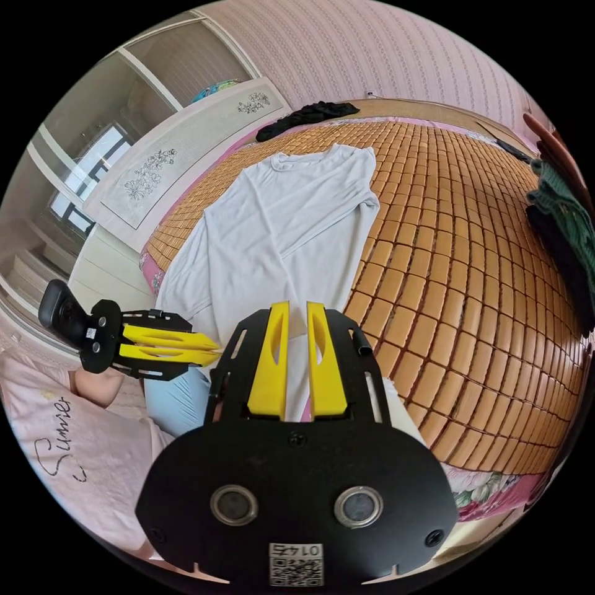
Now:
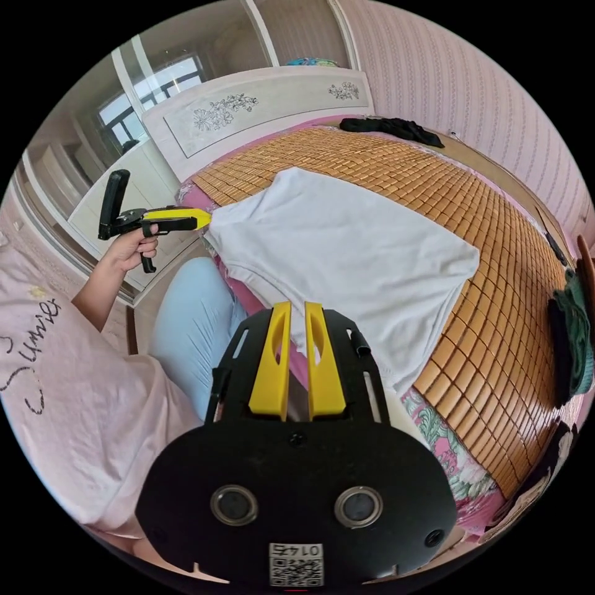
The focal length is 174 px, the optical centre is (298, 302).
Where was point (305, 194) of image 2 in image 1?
[212, 233]
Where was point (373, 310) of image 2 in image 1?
hidden
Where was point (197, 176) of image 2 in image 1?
[149, 243]
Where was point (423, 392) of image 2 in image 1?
hidden
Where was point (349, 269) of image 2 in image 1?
[244, 297]
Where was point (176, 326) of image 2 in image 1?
[158, 388]
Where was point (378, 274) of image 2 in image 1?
[268, 291]
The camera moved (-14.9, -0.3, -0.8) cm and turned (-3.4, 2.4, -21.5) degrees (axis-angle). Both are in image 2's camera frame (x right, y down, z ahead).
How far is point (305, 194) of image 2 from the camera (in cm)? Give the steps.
Match in image 1: (212, 233)
Lens distortion: too large to triangulate
Depth ≈ 33.6 cm
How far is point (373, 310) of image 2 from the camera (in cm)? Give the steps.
Match in image 1: hidden, so can't triangulate
Depth ≈ 20.8 cm
